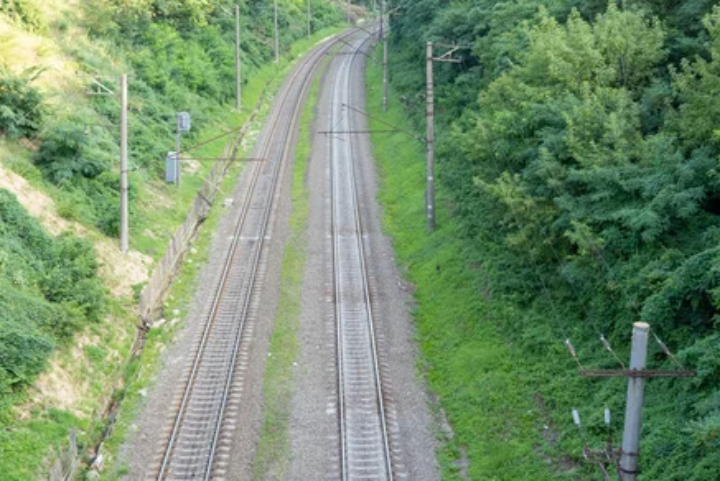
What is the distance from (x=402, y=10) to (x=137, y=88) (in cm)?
2979

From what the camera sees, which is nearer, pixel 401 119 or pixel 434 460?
pixel 434 460

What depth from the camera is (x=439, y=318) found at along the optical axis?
24748mm

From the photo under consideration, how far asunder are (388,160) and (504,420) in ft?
85.7

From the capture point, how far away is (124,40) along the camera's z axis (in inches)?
1777

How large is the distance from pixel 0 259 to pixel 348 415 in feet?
33.4

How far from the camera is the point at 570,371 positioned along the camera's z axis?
19.1 metres

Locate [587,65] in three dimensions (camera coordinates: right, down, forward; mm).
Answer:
(7517, -5801, 24715)

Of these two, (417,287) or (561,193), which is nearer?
(561,193)

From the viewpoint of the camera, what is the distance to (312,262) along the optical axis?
98.5 ft

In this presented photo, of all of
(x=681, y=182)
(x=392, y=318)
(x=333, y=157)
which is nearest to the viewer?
(x=681, y=182)

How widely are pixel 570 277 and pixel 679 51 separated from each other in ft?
33.6

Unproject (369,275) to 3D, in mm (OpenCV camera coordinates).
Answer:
(379, 1340, 28648)

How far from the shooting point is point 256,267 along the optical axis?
96.4 ft

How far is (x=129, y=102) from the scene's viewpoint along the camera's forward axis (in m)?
37.7

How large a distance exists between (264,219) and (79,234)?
10.1 metres

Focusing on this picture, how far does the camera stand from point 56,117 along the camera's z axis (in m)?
29.9

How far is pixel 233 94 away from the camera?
56.6 m

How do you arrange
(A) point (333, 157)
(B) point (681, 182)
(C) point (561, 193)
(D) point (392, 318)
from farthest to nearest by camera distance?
(A) point (333, 157) > (D) point (392, 318) > (C) point (561, 193) > (B) point (681, 182)

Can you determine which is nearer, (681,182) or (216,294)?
(681,182)

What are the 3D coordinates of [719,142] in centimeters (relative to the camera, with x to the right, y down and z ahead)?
(870, -238, 1813)

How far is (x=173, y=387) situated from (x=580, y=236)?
11670 mm

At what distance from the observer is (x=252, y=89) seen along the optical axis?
61.2 metres
